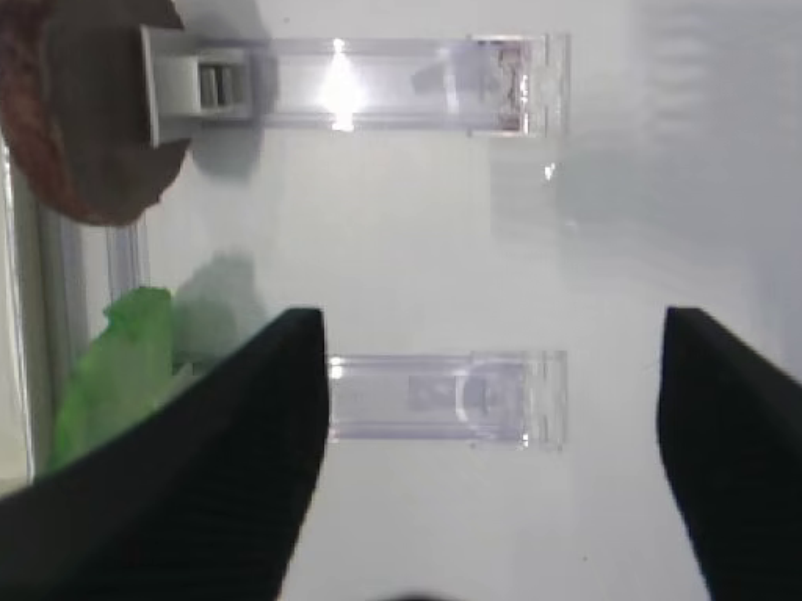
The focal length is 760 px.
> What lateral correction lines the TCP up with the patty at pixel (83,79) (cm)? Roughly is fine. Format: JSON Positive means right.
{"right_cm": -11}
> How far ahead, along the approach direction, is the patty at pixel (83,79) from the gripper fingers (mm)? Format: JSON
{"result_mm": 108}
